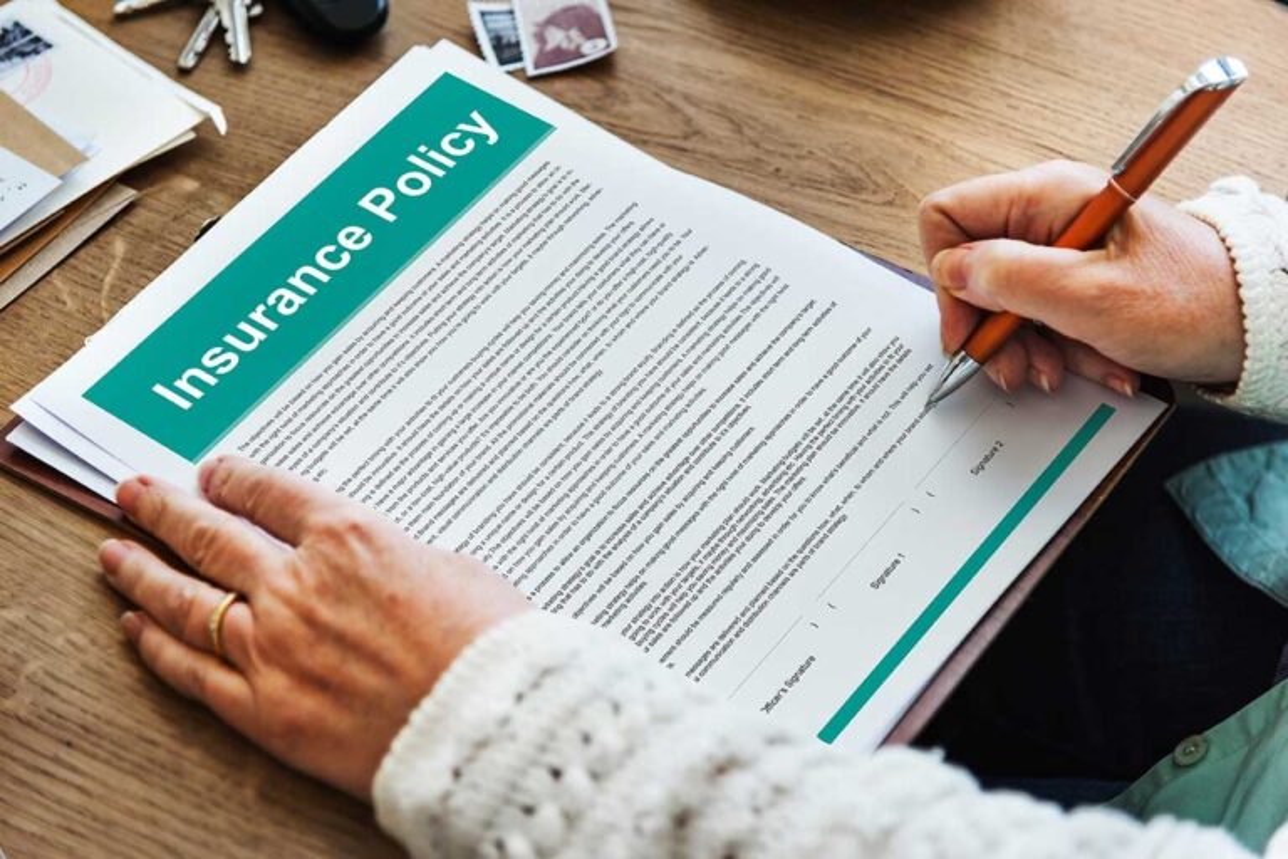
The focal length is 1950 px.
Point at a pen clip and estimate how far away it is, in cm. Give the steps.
Position in the image: (1181, 96)
Endpoints: (1114, 161), (1236, 57)
Apparent size = sqrt((1236 - 1114)^2 + (161 - 57)^2) = 160 px
Real size ≈ 4.4 cm
Distance = focal length * real size / apparent size = 1950 * 4.4 / 160 = 53.6 cm
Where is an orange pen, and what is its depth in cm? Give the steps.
Position in the image: (1111, 198)
Endpoints: (929, 403), (1235, 61)
Apparent size = sqrt((1235 - 929)^2 + (403 - 61)^2) = 459 px
Real size ≈ 13.3 cm
Distance = focal length * real size / apparent size = 1950 * 13.3 / 459 = 56.5 cm
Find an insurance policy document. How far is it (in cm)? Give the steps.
Position in the image: (596, 396)
Endpoints: (176, 262), (1040, 539)
Apparent size = sqrt((1040 - 176)^2 + (539 - 262)^2) = 907 px
Real size ≈ 27.7 cm
Distance = focal length * real size / apparent size = 1950 * 27.7 / 907 = 59.6 cm
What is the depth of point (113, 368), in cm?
60.2
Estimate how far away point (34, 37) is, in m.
0.665
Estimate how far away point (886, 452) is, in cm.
59.0
